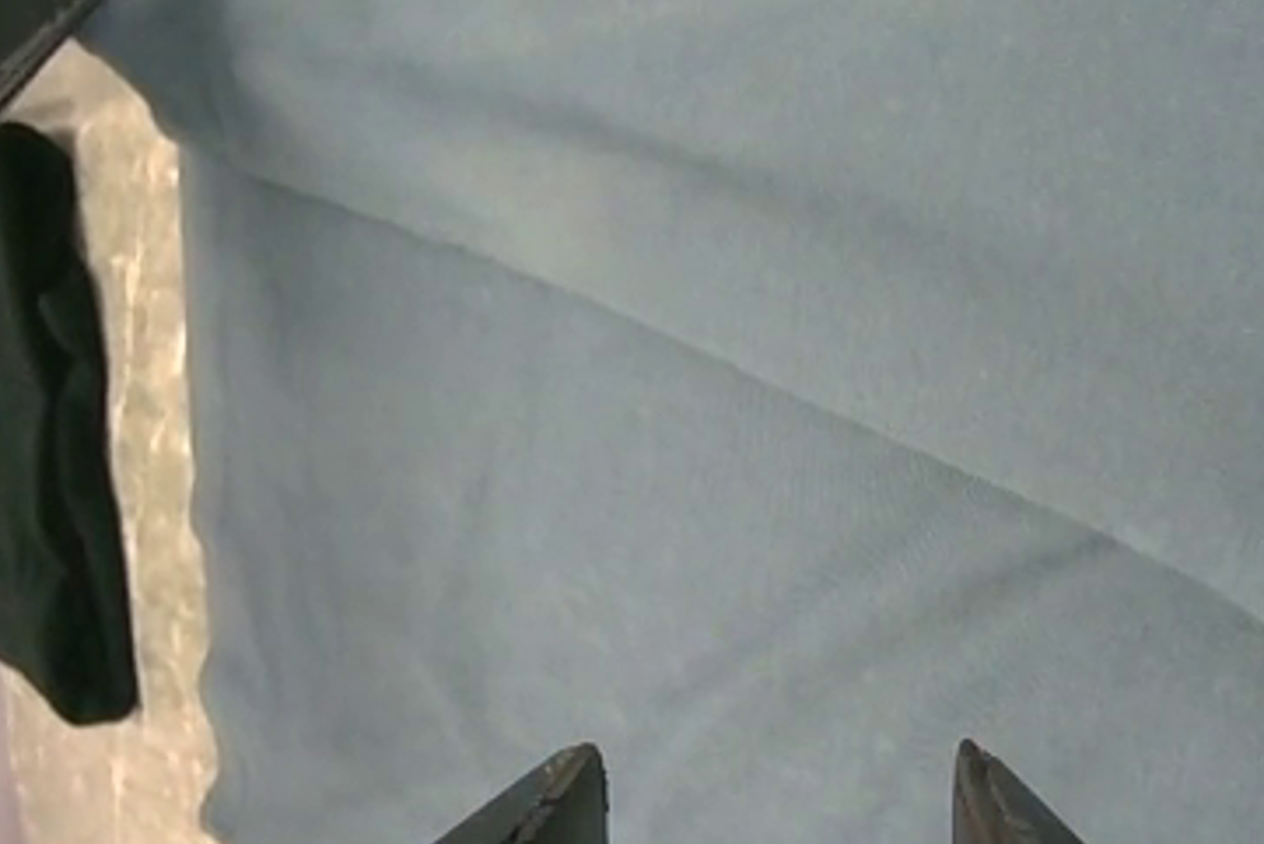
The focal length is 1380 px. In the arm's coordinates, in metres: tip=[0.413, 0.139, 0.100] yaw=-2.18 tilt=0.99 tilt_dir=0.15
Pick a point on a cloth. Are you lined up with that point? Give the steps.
Cloth: pixel (1202, 292)
Going straight down, the gripper lands at: (1193, 650)
Error right in the image ≈ 0.001 m
Error up in the image ≈ 0.052 m
Image right, in the arm's axes = (cos(yaw), sin(yaw)) = (cos(-2.18), sin(-2.18)) = (-0.572, -0.820)
Image up, in the arm's axes = (-sin(yaw), cos(yaw)) = (0.820, -0.572)
Move = error right · image right + error up · image up = 0.001 · (-0.572, -0.820) + 0.052 · (0.820, -0.572) = (0.042, -0.031) m
Goal = tip + move = (0.413, 0.139) + (0.042, -0.031) = (0.455, 0.108) m
Length of the move = √(0.042² + (-0.031)²) = 0.052 m
Lined up (within 0.02 m)? 0.052 ≥ 0.02, so no
